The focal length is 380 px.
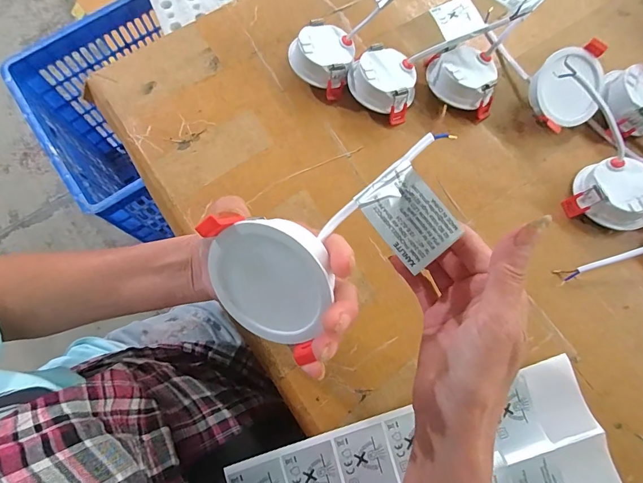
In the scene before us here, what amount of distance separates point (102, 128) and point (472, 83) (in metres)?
1.21

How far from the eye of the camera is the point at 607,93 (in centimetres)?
37.9

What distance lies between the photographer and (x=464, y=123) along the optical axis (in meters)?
0.40

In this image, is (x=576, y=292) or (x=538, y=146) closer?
(x=576, y=292)

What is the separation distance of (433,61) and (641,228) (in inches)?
10.16

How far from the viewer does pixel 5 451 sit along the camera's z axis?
17.8cm

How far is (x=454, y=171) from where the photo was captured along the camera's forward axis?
1.246ft

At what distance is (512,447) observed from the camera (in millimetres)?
300

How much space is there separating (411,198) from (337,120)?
209mm

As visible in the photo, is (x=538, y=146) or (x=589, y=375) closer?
(x=589, y=375)

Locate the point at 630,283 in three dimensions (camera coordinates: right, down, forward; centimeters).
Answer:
(28.4, 3.9, 34.7)

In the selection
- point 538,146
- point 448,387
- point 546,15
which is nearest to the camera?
point 448,387

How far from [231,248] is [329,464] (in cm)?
20.7

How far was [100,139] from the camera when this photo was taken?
1.23 meters

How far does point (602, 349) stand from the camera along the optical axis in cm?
33.0

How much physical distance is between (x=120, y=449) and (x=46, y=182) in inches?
54.07

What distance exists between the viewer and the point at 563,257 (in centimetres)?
35.6

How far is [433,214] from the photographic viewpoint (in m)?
0.22

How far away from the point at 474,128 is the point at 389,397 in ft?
0.92

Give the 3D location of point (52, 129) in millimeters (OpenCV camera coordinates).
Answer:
(-676, -282, 951)

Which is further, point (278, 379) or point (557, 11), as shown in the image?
point (557, 11)

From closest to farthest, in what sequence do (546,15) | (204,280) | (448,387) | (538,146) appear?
(448,387) < (204,280) < (538,146) < (546,15)

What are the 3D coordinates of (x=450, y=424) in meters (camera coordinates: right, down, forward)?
(0.066, 0.094, 0.194)
